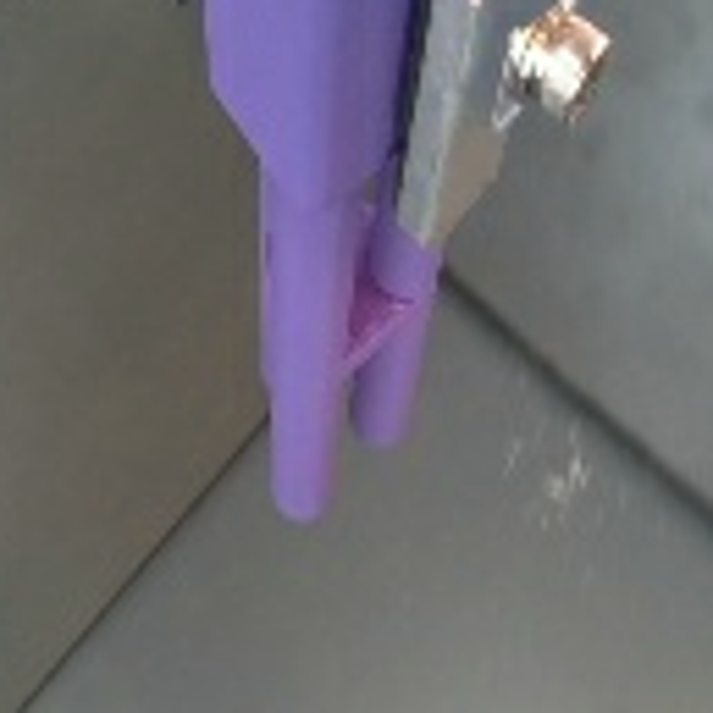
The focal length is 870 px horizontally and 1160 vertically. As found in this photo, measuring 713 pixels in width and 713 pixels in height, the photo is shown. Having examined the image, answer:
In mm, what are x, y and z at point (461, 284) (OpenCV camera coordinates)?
(60, -32, 511)

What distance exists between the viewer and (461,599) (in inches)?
17.45

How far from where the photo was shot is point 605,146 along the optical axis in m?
0.474

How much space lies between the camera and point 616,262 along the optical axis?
475 millimetres

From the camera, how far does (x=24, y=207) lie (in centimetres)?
37.3

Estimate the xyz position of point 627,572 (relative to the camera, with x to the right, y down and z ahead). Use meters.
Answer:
(0.134, 0.079, 0.459)

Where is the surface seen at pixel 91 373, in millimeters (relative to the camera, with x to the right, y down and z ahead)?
(-125, 6, 399)

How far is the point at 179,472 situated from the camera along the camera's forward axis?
43.3 cm

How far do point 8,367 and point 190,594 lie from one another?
124 millimetres

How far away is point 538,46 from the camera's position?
129mm

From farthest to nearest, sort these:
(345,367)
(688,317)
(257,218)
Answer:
(688,317), (257,218), (345,367)

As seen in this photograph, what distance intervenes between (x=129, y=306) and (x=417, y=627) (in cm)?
18.1

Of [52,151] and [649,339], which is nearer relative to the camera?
[52,151]

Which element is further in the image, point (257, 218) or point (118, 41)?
point (257, 218)

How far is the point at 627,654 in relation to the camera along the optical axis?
0.441 meters

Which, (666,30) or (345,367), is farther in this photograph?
(666,30)

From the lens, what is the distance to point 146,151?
16.06 inches

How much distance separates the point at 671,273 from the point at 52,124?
31.6 cm

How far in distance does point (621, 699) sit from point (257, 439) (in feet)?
0.652

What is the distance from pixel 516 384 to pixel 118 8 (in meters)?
0.262

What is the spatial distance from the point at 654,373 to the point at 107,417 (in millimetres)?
280

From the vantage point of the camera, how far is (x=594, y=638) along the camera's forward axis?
1.451 ft

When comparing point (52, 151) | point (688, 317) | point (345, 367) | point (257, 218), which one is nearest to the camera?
point (345, 367)
